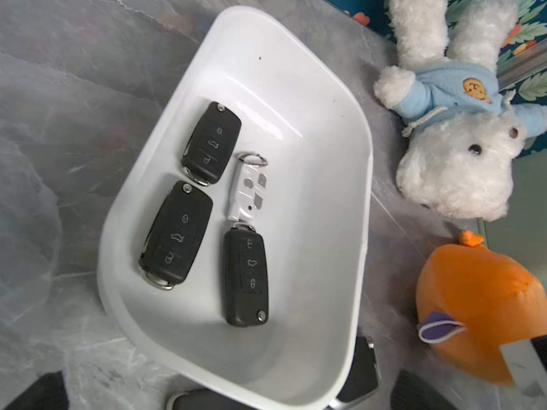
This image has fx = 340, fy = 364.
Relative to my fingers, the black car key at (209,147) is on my left.
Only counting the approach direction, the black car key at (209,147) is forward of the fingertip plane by 18.3 cm.
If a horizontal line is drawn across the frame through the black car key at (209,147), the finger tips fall below it.
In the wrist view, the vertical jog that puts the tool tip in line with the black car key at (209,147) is 0.3 cm up.
